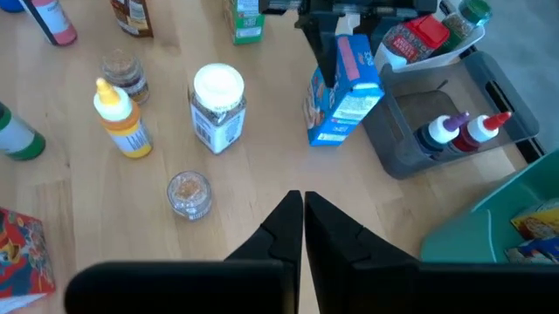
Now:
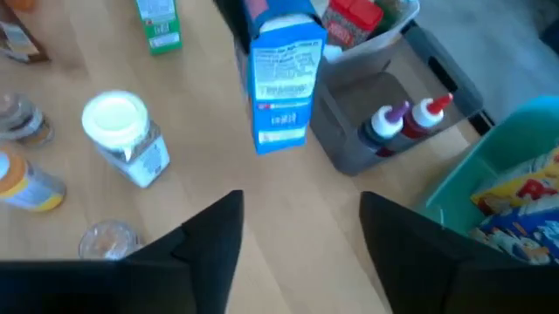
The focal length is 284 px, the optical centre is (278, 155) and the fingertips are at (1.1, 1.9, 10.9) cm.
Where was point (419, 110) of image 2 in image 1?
[475, 124]
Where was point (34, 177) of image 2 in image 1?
[141, 125]
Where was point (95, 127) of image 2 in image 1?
[203, 88]
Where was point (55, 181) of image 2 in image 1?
[149, 134]
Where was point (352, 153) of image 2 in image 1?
[403, 154]
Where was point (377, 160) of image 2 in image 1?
[428, 164]
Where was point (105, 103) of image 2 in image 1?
[212, 71]
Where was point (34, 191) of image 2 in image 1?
[138, 136]
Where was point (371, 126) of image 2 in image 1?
[428, 132]
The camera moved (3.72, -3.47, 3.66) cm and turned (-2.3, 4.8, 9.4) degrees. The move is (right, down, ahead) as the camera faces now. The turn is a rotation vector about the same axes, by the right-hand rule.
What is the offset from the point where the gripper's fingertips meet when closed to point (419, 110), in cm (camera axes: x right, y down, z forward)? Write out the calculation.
In image 1: (475, 124)
Lens distortion: small
Corrected for the turn = (475, 124) rotated by (2.3, -4.8, -9.4) degrees = (435, 86)
Disparity in y = 86 - 110 = -24 px
Pixels from centre = 86 - 155 = -69 px
Depth = (focal length · move down - pixels from centre · move ahead) / disparity = (284 · (-3.47) - (-69) · 3.66) / (-24) = (-985.48 - (-252.54)) / (-24) = -732.94 / (-24) = 30.5 cm
Right of the camera ≈ 15.3 cm
Down from the camera ≈ -4.8 cm
From the fingertips = (right, down, depth) - fingertips = (15.3, -4.8, 30.5) - (1.1, 1.9, 10.9) = (14.2, -6.7, 19.6) cm
Between the fingers? no
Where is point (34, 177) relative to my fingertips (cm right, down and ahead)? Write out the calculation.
In image 1: (141, 125)
Lens distortion: small
Corrected for the turn = (141, 125) rotated by (2.3, -4.8, -9.4) degrees = (106, 138)
Disparity in x = 106 - 34 = 72 px
Pixels from centre = 106 - 278 = -172 px
Depth = (focal length · move right - pixels from centre · move ahead) / disparity = (284 · 3.72 - (-172) · 3.66) / 72 = (1056.48 - (-629.52)) / 72 = 1686 / 72 = 23.4 cm
Right of the camera ≈ -20.3 cm
Down from the camera ≈ 1.9 cm
From the fingertips = (right, down, depth) - fingertips = (-20.3, 1.9, 23.4) - (1.1, 1.9, 10.9) = (-21.4, 0.0, 12.5) cm
Between the fingers? no
